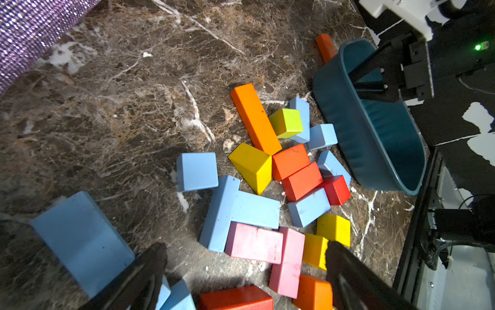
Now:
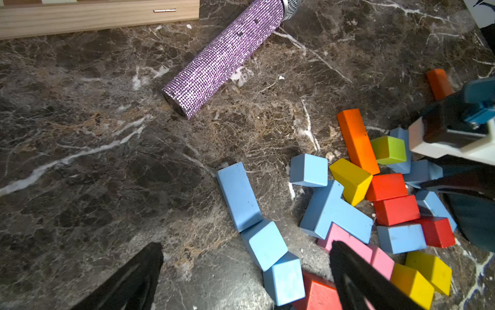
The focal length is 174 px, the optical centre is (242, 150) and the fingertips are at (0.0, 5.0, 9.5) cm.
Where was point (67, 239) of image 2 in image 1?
out of view
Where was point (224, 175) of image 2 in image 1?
[43, 223]
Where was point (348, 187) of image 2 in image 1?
[249, 176]
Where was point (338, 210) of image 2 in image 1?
[241, 205]
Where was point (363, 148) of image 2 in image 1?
[261, 127]
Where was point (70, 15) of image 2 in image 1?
out of view
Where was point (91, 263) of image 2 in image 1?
out of view
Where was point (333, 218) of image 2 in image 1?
[235, 218]
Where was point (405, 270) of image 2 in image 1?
[314, 239]
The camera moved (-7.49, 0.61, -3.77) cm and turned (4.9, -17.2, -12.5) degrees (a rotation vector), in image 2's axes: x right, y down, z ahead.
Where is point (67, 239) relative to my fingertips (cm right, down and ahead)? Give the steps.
Same point in image 1: out of view, so can't triangulate
Depth: about 14.4 cm
Right of the camera: about -14.6 cm
Down from the camera: about 6.9 cm
From the fingertips = (right, down, depth) - fingertips = (-14.6, 6.9, 14.4) - (0.0, 5.0, 9.5) = (-14.6, 1.9, 4.9) cm
Between the fingers? no
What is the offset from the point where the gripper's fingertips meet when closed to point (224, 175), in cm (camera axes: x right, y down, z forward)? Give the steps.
Same point in image 1: (43, 223)
Lens distortion: small
Without the rotation = (43, 223) rotated by (-4.9, 17.2, 12.5) degrees = (122, 190)
Shift in x = 122 - 224 = -102 px
Pixels from centre = 122 - 242 = -120 px
Depth = (focal length * move right - pixels from centre * move ahead) / shift = (174 * (-7.49) - (-120) * (-3.77)) / (-102) = (-1303.26 - 452.4) / (-102) = -1755.66 / (-102) = 17.2 cm
Right of the camera: about -1.9 cm
Down from the camera: about 2.3 cm
From the fingertips = (right, down, depth) - fingertips = (-1.9, 2.3, 17.2) - (0.0, 5.0, 9.5) = (-1.9, -2.7, 7.7) cm
Between the fingers? no
